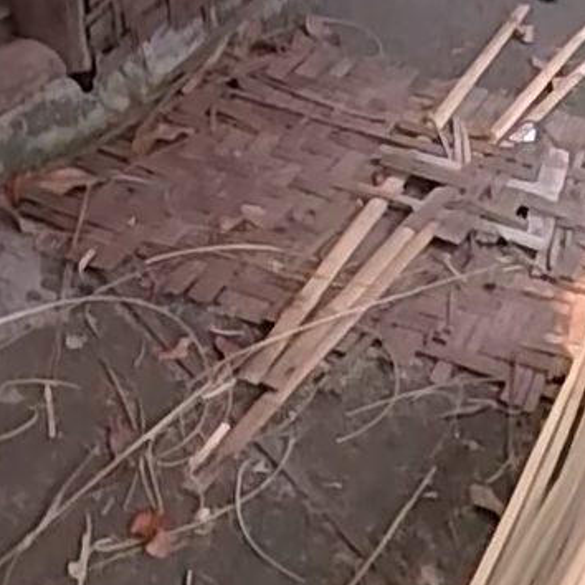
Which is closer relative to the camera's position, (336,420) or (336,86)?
(336,420)

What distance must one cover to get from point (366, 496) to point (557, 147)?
0.75 m

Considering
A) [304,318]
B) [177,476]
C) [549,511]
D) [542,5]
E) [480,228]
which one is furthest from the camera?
[542,5]

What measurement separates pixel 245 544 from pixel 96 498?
153 millimetres

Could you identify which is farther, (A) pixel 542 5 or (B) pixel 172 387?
(A) pixel 542 5

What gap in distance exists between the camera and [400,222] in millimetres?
1336

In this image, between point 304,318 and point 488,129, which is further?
point 488,129

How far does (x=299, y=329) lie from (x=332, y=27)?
83.9 centimetres

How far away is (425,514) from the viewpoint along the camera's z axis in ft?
3.22

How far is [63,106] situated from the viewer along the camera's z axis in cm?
139.0

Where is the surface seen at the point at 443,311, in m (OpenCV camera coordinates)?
(0.187, 0.023, 1.212)

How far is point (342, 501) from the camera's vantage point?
985 millimetres

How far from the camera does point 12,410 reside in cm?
105.4

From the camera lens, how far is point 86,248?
1248mm

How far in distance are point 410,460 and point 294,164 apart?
0.56 metres

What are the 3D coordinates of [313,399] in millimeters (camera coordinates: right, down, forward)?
(23, 117, 1087)

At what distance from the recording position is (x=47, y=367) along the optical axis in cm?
110.8

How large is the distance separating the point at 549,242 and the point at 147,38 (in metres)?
0.68

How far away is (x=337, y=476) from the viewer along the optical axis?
3.319 feet

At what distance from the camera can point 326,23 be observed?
179.5cm

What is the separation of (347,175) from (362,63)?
0.35m

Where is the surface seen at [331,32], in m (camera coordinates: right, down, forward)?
(0.070, -0.471, 1.773)

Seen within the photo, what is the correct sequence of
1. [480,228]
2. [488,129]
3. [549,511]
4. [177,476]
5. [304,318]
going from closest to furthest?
[549,511] < [177,476] < [304,318] < [480,228] < [488,129]
